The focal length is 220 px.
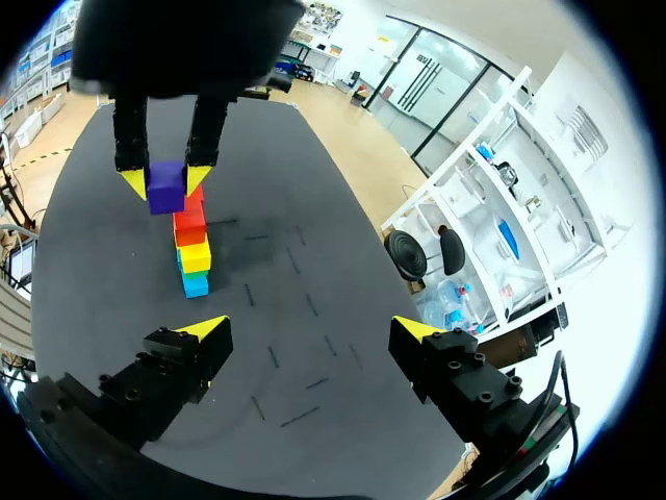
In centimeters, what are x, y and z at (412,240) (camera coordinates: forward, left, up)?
(121.7, -55.1, 1.6)

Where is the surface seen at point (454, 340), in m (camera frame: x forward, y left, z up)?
(0.069, -0.054, -0.039)

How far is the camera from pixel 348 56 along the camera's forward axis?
270.0 centimetres

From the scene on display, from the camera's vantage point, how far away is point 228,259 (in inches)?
11.59

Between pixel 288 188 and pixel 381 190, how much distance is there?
1773mm

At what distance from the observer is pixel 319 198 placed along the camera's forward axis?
0.45 metres

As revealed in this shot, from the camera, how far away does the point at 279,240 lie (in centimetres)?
35.1

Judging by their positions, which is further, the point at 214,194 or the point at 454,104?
the point at 454,104

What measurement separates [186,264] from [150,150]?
325 mm

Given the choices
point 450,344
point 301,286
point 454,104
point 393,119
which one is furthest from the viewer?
point 393,119

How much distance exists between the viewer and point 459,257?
953mm

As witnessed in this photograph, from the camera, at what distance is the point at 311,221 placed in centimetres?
40.4

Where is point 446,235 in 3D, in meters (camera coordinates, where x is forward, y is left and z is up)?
(1.060, -0.699, 0.037)

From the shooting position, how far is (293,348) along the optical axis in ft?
0.88

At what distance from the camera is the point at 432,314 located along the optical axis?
0.98 metres

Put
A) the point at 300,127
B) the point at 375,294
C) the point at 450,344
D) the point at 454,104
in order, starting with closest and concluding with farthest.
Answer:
the point at 450,344, the point at 375,294, the point at 300,127, the point at 454,104

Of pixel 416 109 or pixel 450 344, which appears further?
pixel 416 109

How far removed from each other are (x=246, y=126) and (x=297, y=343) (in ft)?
1.65

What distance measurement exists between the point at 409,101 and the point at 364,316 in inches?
133.99

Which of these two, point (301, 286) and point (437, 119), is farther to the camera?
point (437, 119)

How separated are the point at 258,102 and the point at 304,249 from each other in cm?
54.0

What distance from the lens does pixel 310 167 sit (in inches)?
19.52

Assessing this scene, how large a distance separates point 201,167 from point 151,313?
0.20 meters
